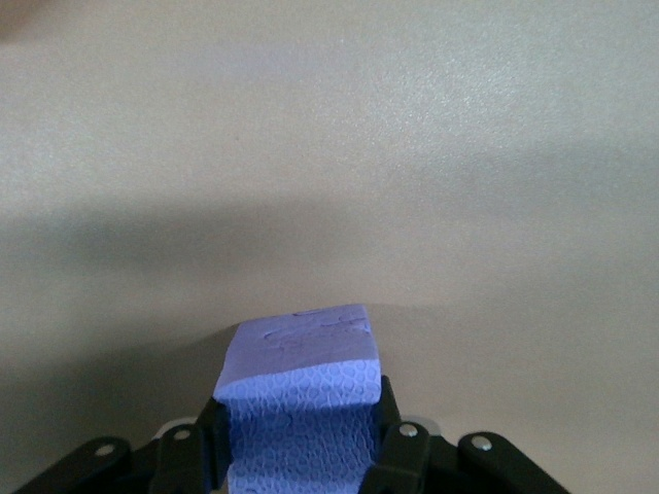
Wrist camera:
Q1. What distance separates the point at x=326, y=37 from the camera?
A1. 7 in

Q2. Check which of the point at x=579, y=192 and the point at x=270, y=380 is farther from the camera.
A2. the point at x=579, y=192

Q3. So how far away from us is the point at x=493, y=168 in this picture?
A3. 7 in

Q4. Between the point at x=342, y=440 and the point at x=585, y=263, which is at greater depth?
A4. the point at x=585, y=263

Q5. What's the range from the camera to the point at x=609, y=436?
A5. 8 in

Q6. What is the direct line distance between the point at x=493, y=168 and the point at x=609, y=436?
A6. 6 in

